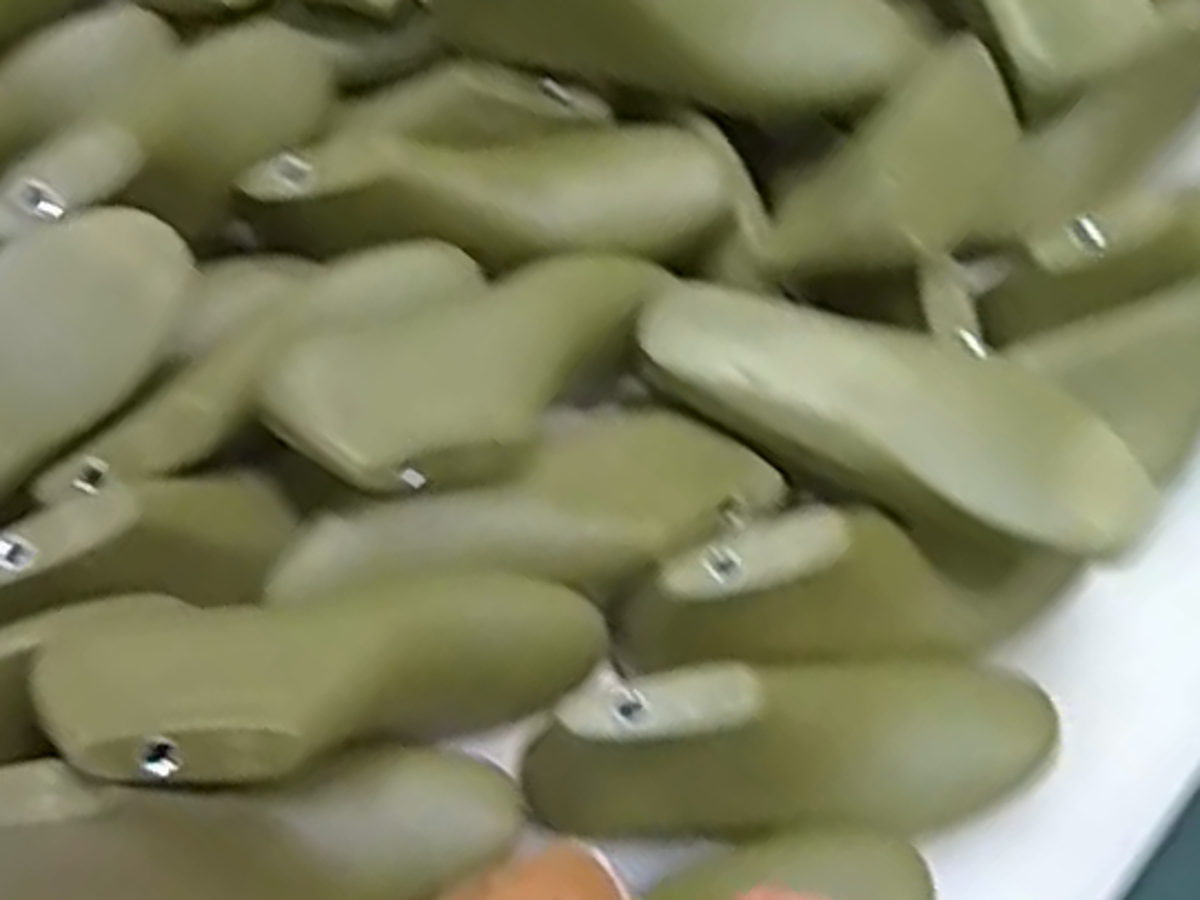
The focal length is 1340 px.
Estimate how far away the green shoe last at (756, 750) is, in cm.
60.9
